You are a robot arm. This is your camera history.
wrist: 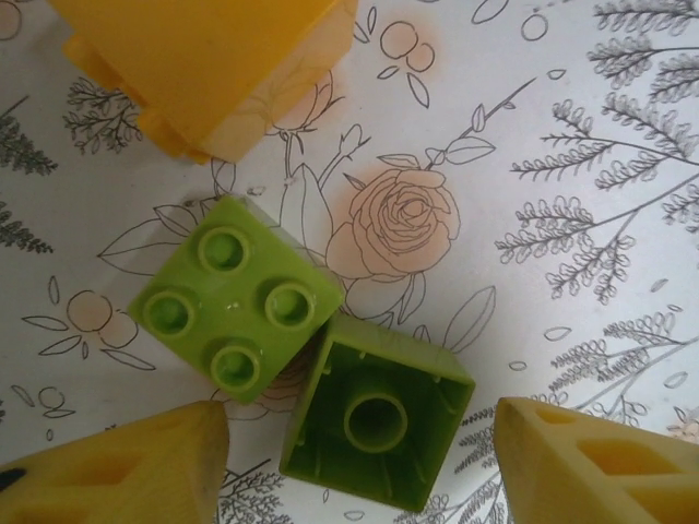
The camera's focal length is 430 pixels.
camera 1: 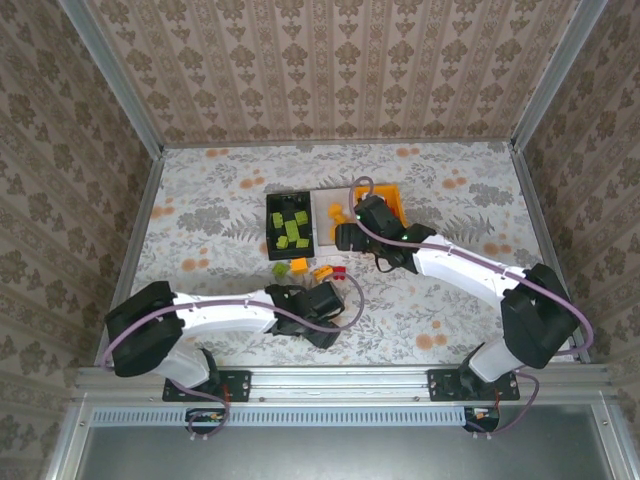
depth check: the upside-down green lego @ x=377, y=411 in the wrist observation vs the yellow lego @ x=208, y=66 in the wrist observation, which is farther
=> the upside-down green lego
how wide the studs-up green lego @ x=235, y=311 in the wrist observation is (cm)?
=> ~3.2 cm
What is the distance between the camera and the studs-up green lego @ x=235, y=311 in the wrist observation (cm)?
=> ~8.5 cm
